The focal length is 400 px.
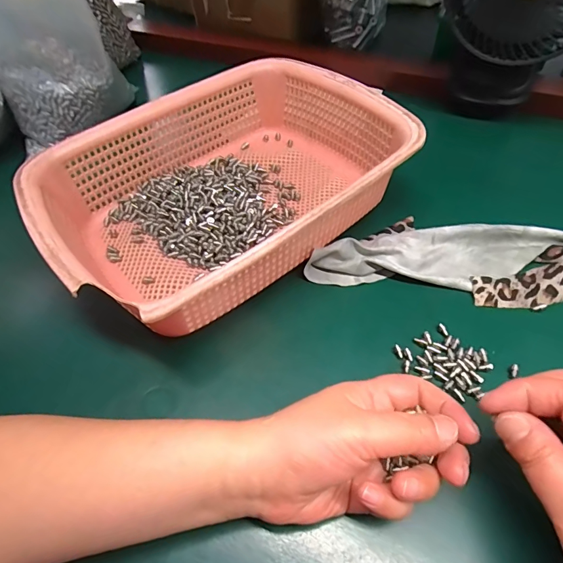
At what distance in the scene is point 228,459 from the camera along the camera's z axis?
198 mm

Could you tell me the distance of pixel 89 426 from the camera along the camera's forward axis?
0.711ft

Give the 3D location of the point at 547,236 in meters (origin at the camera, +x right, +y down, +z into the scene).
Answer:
(0.223, -0.038, 0.335)

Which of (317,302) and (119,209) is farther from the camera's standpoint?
(119,209)

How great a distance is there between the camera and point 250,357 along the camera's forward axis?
0.296 meters

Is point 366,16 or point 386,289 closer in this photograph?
point 386,289

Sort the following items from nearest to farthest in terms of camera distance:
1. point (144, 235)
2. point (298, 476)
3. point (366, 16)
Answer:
point (298, 476) → point (144, 235) → point (366, 16)

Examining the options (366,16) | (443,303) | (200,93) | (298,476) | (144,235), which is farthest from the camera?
(366,16)

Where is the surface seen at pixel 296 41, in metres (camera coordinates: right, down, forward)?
(0.021, -0.334, 0.558)

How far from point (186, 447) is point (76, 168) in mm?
269

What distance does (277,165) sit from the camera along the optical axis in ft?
1.386

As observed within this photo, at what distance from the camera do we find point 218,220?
0.360 m

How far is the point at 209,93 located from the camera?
0.398 m

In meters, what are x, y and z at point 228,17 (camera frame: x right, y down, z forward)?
(-0.073, -0.366, 0.556)

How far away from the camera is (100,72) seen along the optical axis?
1.393 ft

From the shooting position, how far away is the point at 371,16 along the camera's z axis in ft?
1.770

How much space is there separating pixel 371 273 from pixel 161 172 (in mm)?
234

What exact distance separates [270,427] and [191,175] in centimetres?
27.5

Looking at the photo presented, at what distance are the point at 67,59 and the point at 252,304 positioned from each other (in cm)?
34.9

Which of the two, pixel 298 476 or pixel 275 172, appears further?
pixel 275 172

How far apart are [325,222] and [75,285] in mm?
176

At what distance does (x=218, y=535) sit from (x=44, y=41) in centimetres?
50.0

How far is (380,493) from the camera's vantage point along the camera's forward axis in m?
0.195
